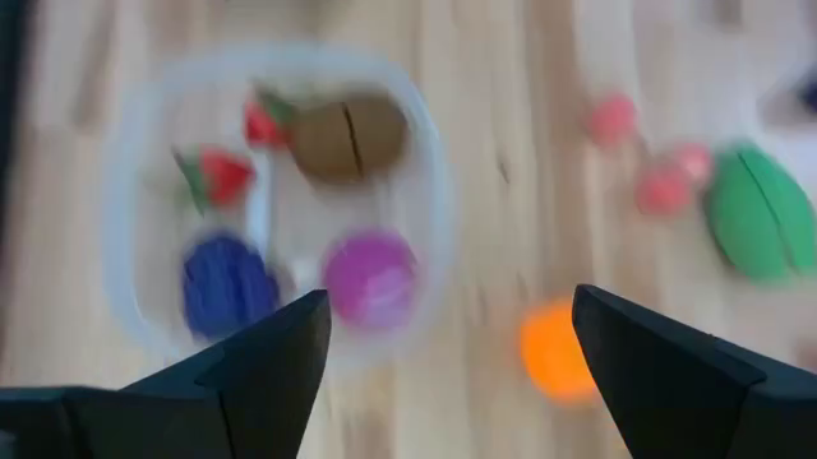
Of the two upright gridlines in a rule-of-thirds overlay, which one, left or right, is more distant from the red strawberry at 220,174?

right

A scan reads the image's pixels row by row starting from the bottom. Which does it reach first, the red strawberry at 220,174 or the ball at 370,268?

the ball

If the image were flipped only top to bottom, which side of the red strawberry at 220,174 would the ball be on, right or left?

right

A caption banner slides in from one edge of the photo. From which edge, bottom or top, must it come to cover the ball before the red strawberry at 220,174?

bottom

